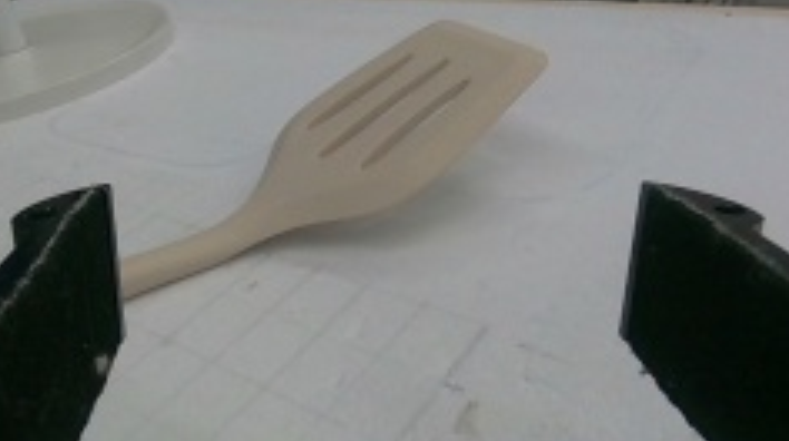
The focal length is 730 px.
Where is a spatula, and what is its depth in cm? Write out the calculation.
Pixel: (369, 145)
Edges: (143, 293), (516, 45)
Span in the image = sqrt((516 - 143)^2 + (293 - 45)^2) = 448 px
Physical span ≈ 15.0 cm
Depth = focal length * physical span / span in the image = 730 * 15.0 / 448 = 24.4 cm
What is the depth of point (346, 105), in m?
0.26
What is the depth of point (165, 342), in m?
0.21
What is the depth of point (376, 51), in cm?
39.4
